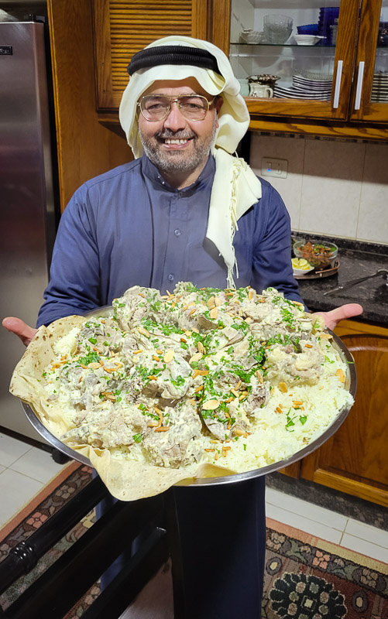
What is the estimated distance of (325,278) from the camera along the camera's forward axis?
250 cm

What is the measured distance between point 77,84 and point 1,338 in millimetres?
1308

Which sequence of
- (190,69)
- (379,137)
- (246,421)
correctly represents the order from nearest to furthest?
1. (246,421)
2. (190,69)
3. (379,137)

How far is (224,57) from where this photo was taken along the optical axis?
65.6 inches

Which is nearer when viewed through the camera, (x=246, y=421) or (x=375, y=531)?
(x=246, y=421)

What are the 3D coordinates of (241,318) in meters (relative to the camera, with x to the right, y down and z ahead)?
(0.11, 0.02, 1.25)

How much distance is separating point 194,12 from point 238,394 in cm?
189

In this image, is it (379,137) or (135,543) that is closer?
(135,543)

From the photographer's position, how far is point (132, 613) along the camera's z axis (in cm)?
157

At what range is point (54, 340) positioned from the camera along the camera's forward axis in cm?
133

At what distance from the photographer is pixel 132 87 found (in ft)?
5.59

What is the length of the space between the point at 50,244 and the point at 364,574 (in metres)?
1.97

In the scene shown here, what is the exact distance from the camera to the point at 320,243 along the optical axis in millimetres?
2740

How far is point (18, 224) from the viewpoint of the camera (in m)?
2.54

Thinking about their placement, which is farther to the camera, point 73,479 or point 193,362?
point 73,479

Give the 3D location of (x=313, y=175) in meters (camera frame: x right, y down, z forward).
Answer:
(0.61, -0.69, 2.79)

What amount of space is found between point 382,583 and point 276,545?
0.44 m

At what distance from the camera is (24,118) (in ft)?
7.73

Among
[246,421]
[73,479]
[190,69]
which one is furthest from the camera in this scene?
[73,479]

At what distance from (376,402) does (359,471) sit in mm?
372

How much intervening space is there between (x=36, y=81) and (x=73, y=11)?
14.3 inches

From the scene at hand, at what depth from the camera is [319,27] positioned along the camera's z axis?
2.25 m

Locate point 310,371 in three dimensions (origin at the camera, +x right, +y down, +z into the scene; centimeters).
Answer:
(25, 13, 117)
